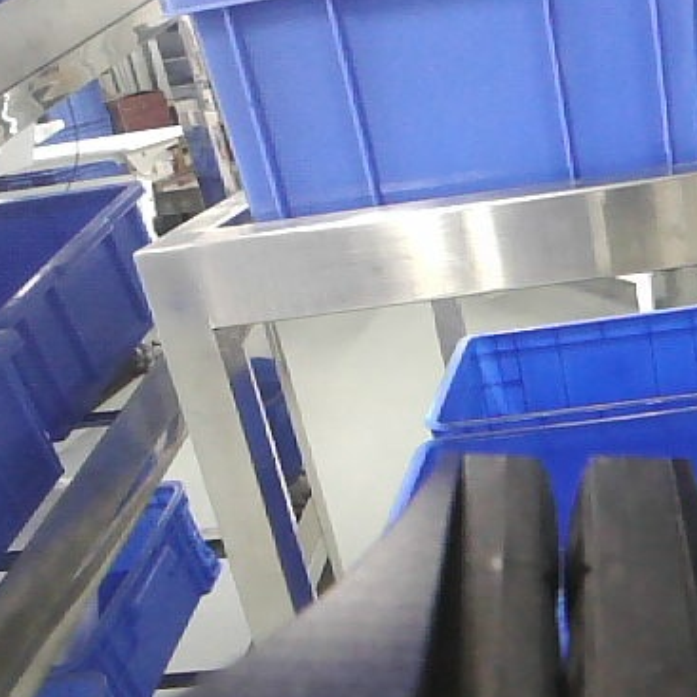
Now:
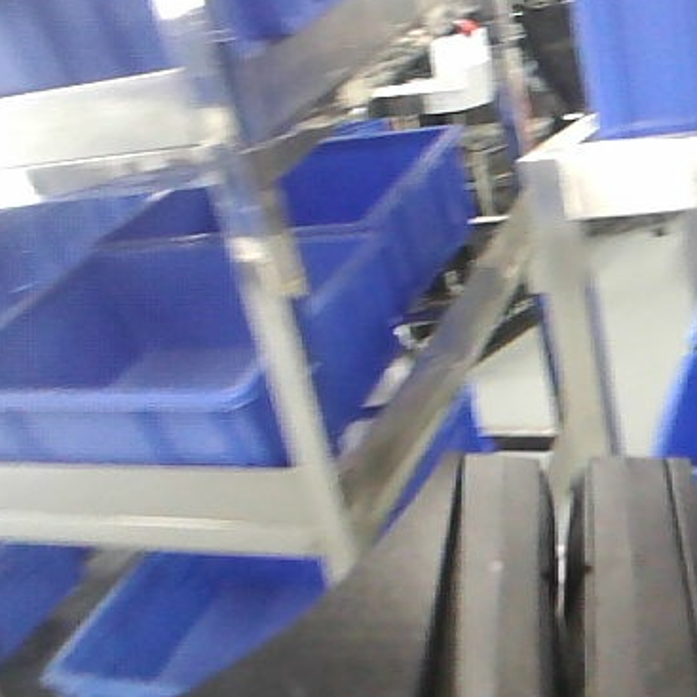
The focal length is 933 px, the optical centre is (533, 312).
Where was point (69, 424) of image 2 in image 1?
out of view
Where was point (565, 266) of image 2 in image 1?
[216, 388]
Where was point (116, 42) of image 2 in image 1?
out of view
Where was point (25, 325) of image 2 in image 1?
out of view
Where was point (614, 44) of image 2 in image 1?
[256, 98]
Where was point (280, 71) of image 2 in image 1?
out of view
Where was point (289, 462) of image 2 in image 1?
out of view
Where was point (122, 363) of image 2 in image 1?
out of view
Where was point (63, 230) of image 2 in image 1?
out of view
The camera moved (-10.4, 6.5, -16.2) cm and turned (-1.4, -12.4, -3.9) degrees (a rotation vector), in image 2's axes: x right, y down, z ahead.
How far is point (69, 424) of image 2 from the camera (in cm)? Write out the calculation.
Same point in image 1: out of view, so can't triangulate
Depth: about 104.9 cm
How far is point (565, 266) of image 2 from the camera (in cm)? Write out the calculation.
Same point in image 1: (216, 388)
Lens distortion: small
Without the rotation = (216, 388) rotated by (1.4, 12.4, 3.9) degrees = (426, 348)
Shift in x = 426 - 565 = -139 px
Pixels from centre = 426 - 533 = -107 px
Depth = (focal length * move right - pixels from centre * move ahead) / shift = (933 * (-10.4) - (-107) * (-16.2)) / (-139) = (-9703.2 - 1733.4) / (-139) = -11436.6 / (-139) = 82.3 cm
